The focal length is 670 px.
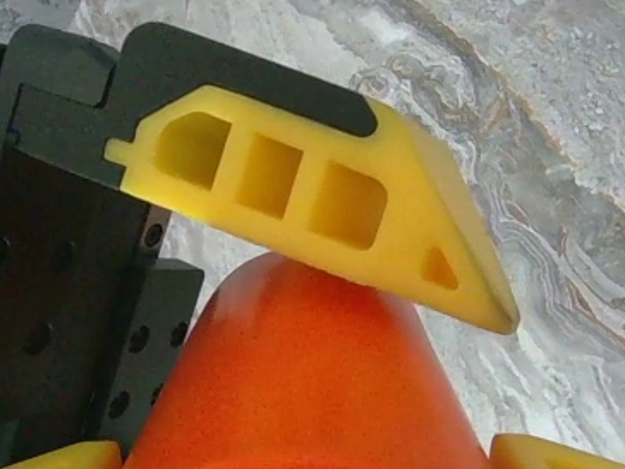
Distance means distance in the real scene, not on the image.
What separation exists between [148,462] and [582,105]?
31.1 centimetres

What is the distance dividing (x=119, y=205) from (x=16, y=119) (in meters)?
0.036

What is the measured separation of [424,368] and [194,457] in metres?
0.039

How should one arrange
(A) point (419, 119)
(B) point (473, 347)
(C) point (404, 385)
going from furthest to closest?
(A) point (419, 119) → (B) point (473, 347) → (C) point (404, 385)

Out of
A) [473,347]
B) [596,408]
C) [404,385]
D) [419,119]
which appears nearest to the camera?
[404,385]

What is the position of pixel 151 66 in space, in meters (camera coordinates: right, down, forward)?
(-0.024, -0.025, 0.098)

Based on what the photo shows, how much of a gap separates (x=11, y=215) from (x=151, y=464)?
0.061 m

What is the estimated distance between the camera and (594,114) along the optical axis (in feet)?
1.064

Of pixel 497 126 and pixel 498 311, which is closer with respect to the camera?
pixel 498 311

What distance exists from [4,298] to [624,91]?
0.295 meters

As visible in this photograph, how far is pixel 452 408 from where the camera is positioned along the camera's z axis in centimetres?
8.6

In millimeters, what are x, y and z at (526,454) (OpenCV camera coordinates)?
(27, 27, 85)

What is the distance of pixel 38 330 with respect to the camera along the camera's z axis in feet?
0.420

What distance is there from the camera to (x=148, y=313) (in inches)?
5.96

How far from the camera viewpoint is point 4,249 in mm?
112

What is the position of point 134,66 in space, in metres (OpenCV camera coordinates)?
(-0.027, -0.025, 0.099)

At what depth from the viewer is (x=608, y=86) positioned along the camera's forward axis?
32.1cm

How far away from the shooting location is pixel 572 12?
1.094ft

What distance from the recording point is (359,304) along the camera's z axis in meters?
0.104

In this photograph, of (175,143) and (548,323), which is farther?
(548,323)

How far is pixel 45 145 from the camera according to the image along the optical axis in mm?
103

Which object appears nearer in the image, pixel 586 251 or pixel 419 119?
pixel 586 251

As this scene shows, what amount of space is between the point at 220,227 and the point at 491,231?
27.3 centimetres
